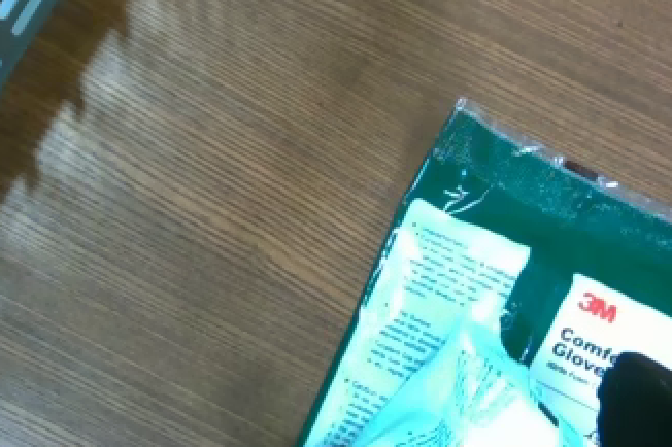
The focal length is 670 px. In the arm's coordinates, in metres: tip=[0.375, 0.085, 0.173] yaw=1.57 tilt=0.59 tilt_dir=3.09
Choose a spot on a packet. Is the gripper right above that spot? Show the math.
Packet: pixel (530, 250)
Going straight down, the gripper lands at: (241, 300)
Error right in the image ≈ 0.117 m
Error up in the image ≈ 0.022 m
Image right, in the arm's axes = (cos(yaw), sin(yaw)) = (cos(1.57), sin(1.57)) = (0.001, 1.000)
Image up, in the arm's axes = (-sin(yaw), cos(yaw)) = (-1.000, 0.001)
Move = error right · image right + error up · image up = 0.117 · (0.001, 1.000) + 0.022 · (-1.000, 0.001) = (-0.022, 0.117) m
Target = tip + move = (0.375, 0.085) + (-0.022, 0.117) = (0.353, 0.202) m
Distance to move = √((-0.022)² + 0.117²) = 0.119 m
Lined up (within 0.02 m)? 0.119 ≥ 0.02, so no
